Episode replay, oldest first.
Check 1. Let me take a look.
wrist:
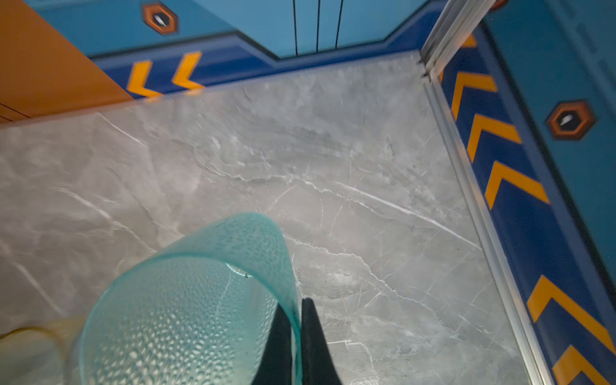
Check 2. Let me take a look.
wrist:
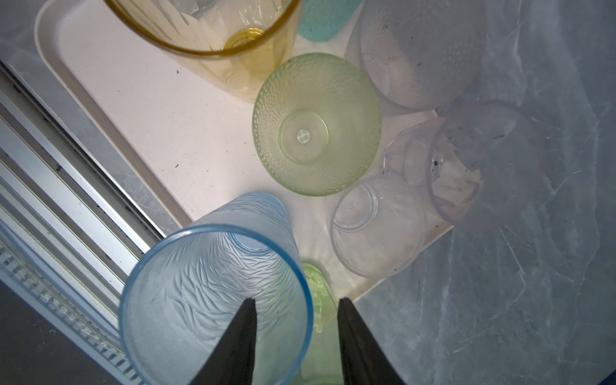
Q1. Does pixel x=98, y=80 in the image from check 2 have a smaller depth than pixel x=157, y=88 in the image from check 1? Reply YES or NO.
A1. YES

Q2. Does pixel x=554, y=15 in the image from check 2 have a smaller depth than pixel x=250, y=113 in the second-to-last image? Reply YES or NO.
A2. YES

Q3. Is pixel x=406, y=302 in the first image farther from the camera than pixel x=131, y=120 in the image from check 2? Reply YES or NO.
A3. YES

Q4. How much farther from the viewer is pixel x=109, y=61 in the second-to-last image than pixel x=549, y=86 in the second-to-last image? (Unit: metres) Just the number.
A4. 0.078

